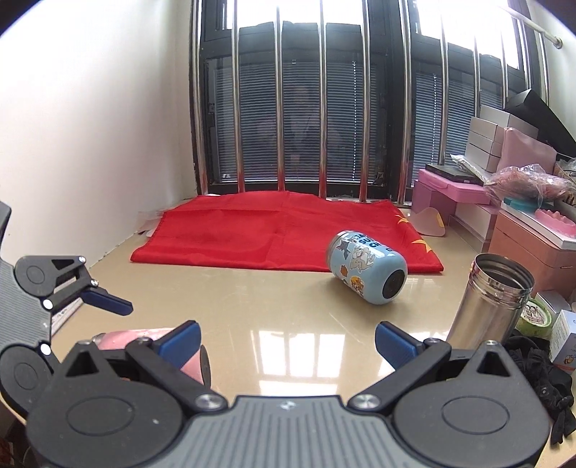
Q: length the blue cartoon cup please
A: The longest visible dimension of the blue cartoon cup is 12.6 cm.
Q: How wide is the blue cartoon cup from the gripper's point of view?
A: For the blue cartoon cup, the width is 7.6 cm.
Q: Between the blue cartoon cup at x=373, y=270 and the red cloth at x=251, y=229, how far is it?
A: Between the red cloth at x=251, y=229 and the blue cartoon cup at x=373, y=270, the distance is 31.7 cm.
